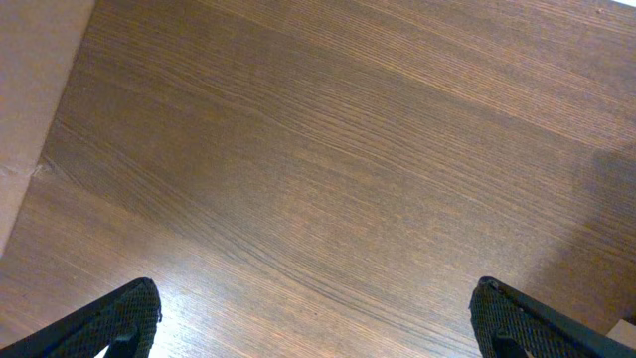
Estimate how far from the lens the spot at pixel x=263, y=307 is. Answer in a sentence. The distance between the lens and the spot at pixel x=263, y=307 is 0.38 meters.
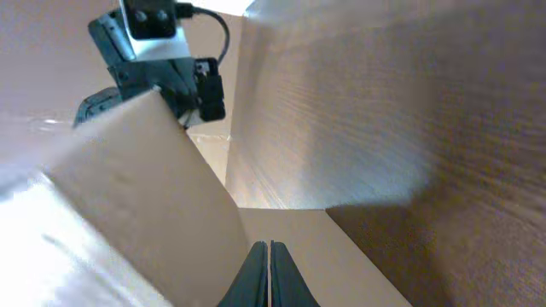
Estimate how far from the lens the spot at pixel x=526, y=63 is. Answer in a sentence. The distance between the lens and the spot at pixel x=526, y=63 is 0.13 meters.
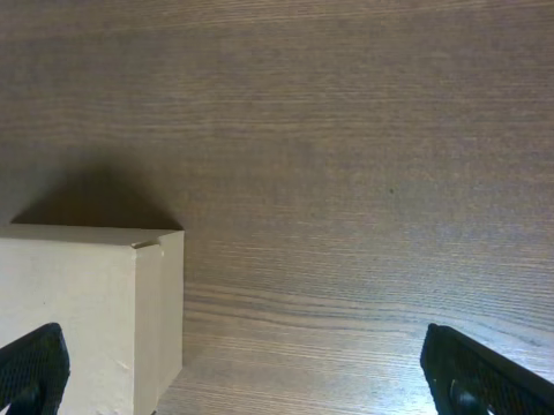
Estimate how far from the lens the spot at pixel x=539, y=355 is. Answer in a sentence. The distance between the lens and the spot at pixel x=539, y=355 is 0.32 meters.
